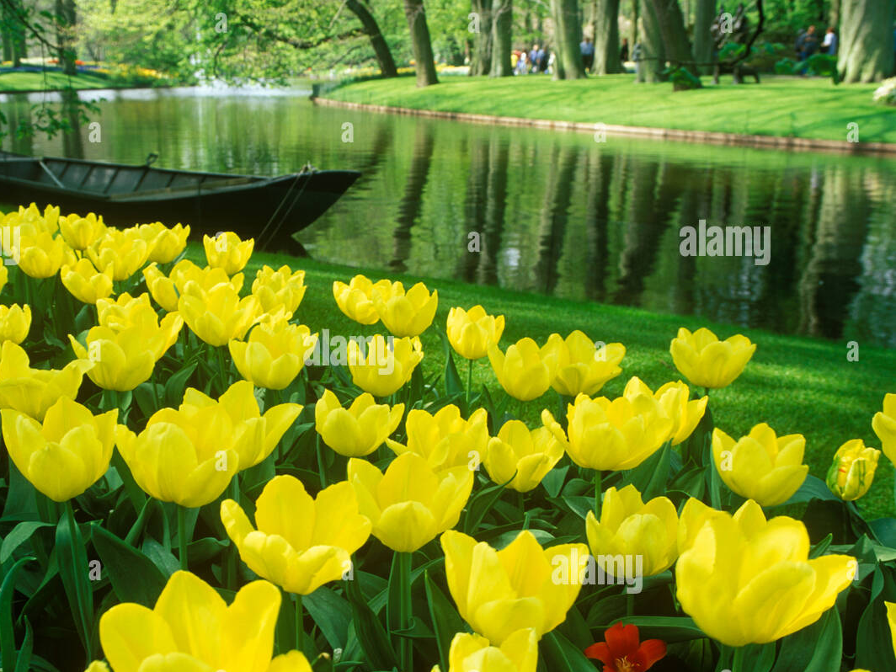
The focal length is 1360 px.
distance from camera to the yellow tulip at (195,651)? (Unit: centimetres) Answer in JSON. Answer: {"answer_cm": 67.2}
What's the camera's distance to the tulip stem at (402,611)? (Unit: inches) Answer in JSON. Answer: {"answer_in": 31.4}
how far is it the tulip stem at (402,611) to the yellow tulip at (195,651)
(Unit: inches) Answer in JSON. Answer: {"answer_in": 6.5}
